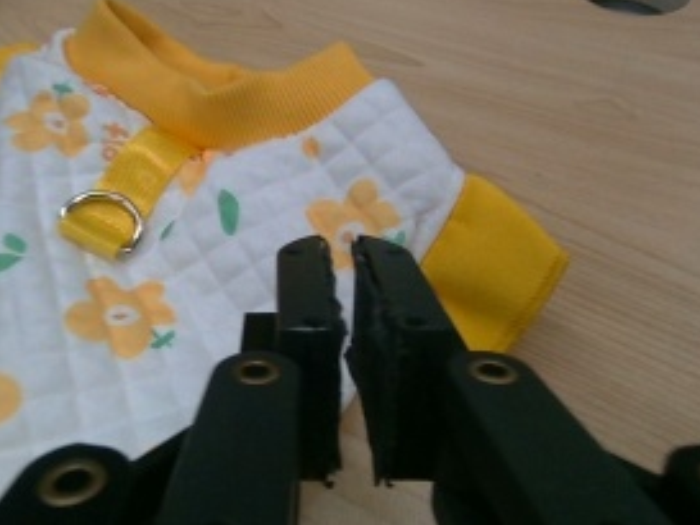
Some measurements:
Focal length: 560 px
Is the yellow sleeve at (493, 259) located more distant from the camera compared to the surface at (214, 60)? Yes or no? No
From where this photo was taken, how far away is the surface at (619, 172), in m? 0.200
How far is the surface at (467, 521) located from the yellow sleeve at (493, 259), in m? 0.088
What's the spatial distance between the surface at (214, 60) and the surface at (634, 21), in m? 0.189
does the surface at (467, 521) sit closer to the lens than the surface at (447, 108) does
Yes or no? Yes
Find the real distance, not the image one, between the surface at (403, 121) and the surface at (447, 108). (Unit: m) 0.061
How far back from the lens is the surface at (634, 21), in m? 0.259
